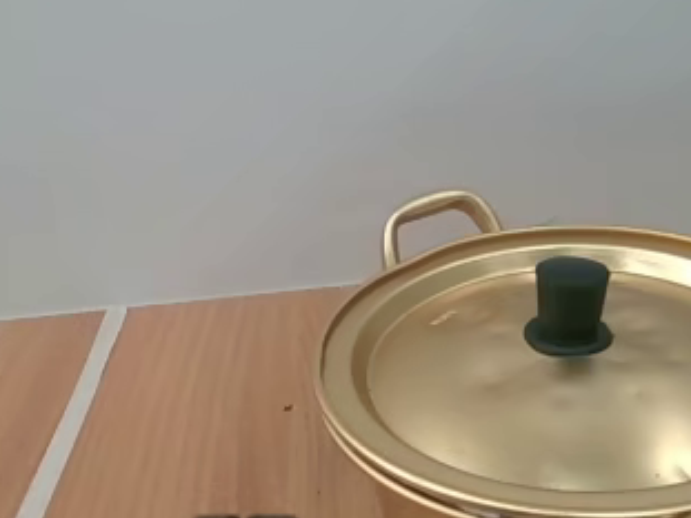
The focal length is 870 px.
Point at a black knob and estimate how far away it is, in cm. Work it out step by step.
Location: (567, 303)
Edge pixels: (568, 256), (568, 356)
Size in pixels = 356 - 256 = 100 px
Actual size ≈ 3.2 cm
Distance from the camera = focal length × actual size / size in pixels = 870 × 3.2 / 100 = 27.8 cm
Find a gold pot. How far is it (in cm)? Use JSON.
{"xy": [589, 452], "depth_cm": 23.8}
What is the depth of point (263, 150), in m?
0.46
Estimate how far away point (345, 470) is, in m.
0.36
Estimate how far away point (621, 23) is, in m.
0.42
